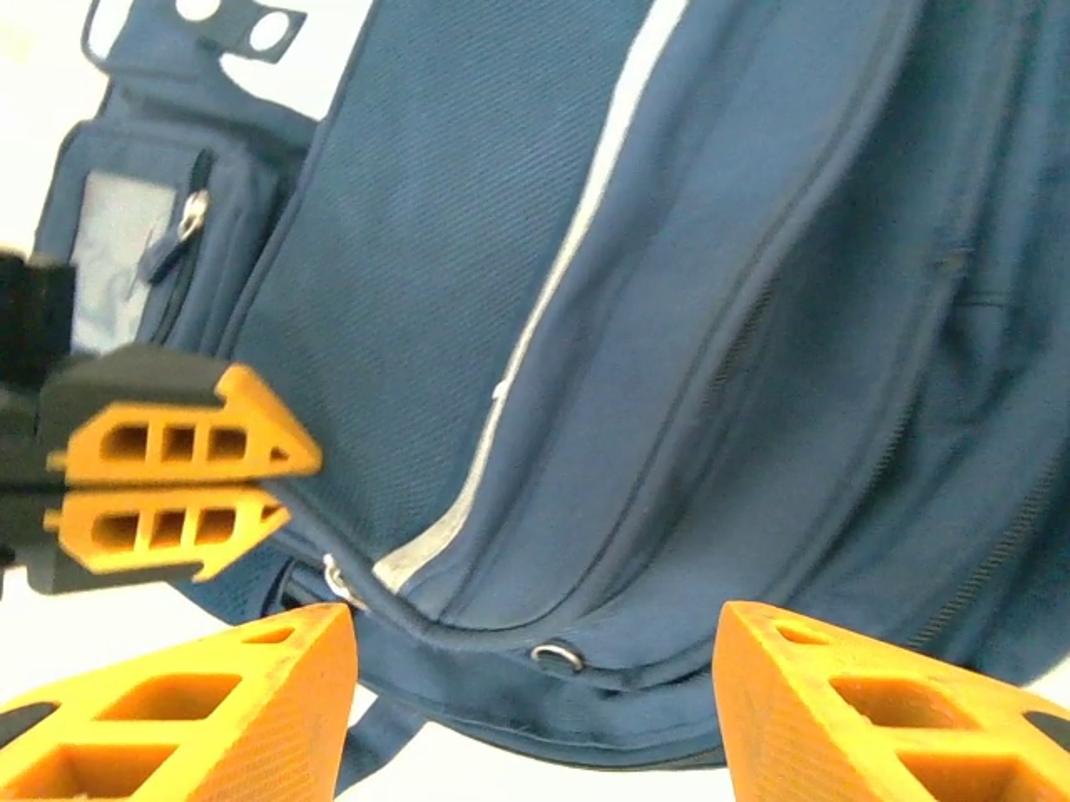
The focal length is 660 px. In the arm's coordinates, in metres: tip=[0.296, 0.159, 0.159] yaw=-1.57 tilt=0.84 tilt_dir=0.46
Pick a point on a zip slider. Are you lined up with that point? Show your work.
Zip slider: pixel (157, 259)
Going straight down, the gripper lands at: (672, 611)
Offset right in the image ≈ -0.184 m
Offset up in the image ≈ 0.122 m
Image right, in the arm's axes = (cos(yaw), sin(yaw)) = (cos(-1.57), sin(-1.57)) = (0.001, -1.000)
Image up, in the arm's axes = (-sin(yaw), cos(yaw)) = (1.000, 0.001)
Move = offset right × image right + offset up × image up = -0.184 × (0.001, -1.000) + 0.122 × (1.000, 0.001) = (0.122, 0.184) m
Target = tip + move = (0.296, 0.159) + (0.122, 0.184) = (0.418, 0.343) m
Distance to move = √(0.122² + 0.184²) = 0.221 m
Lined up (within 0.02 m)? 0.221 ≥ 0.02, so no
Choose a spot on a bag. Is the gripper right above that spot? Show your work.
Bag: pixel (656, 308)
Going straight down, the gripper lands at: (672, 611)
Offset right in the image ≈ 0.006 m (measured in the arm's xy plane; from this camera angle, the point appears left of the landing spot)
Offset up in the image ≈ 0.067 m
Image right, in the arm's axes = (cos(yaw), sin(yaw)) = (cos(-1.57), sin(-1.57)) = (0.001, -1.000)
Image up, in the arm's axes = (-sin(yaw), cos(yaw)) = (1.000, 0.001)
Move = offset right × image right + offset up × image up = 0.006 × (0.001, -1.000) + 0.067 × (1.000, 0.001) = (0.067, -0.006) m
Target = tip + move = (0.296, 0.159) + (0.067, -0.006) = (0.363, 0.153) m
Distance to move = √(0.067² + (-0.006)²) = 0.067 m
Lined up (within 0.02 m)? 0.067 ≥ 0.02, so no
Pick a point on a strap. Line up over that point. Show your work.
Strap: pixel (385, 727)
Going straight down, the gripper lands at: (672, 611)
Offset right in the image ≈ -0.142 m
Offset up in the image ≈ -0.053 m
Image right, in the arm's axes = (cos(yaw), sin(yaw)) = (cos(-1.57), sin(-1.57)) = (0.001, -1.000)
Image up, in the arm's axes = (-sin(yaw), cos(yaw)) = (1.000, 0.001)
Move = offset right × image right + offset up × image up = -0.142 × (0.001, -1.000) + (-0.053) × (1.000, 0.001) = (-0.053, 0.142) m
Target = tip + move = (0.296, 0.159) + (-0.053, 0.142) = (0.243, 0.301) m
Distance to move = √((-0.053)² + 0.142²) = 0.152 m
Already lined up (within 0.02 m)? 0.152 ≥ 0.02, so no
